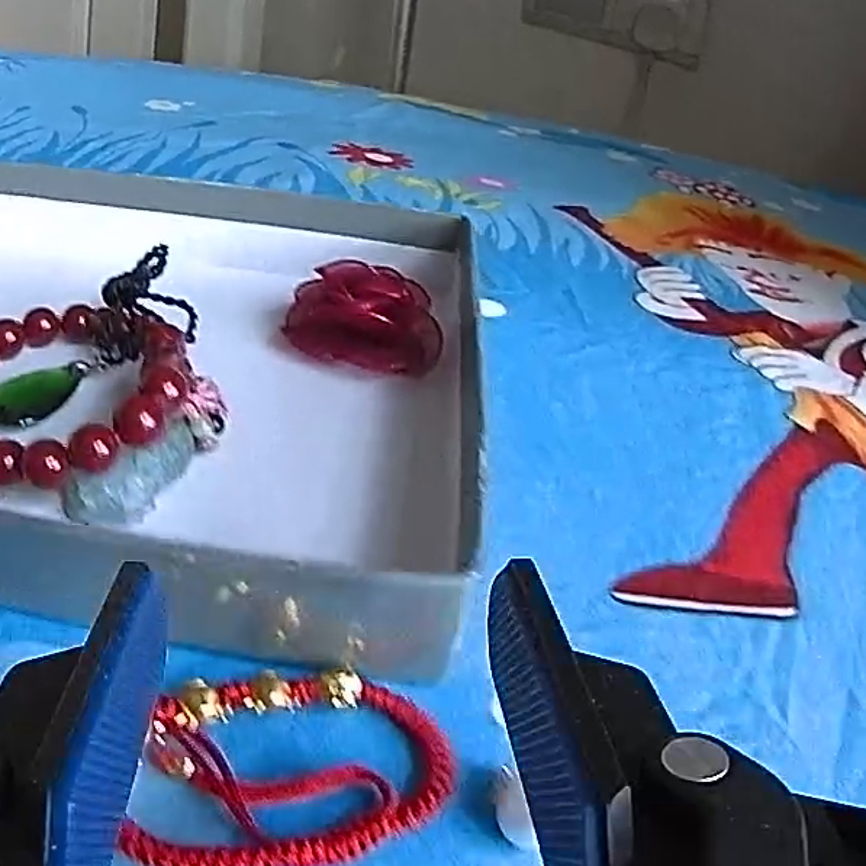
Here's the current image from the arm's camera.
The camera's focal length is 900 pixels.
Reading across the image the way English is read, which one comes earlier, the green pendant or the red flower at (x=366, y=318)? the green pendant
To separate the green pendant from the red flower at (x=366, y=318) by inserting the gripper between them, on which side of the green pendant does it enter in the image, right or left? right
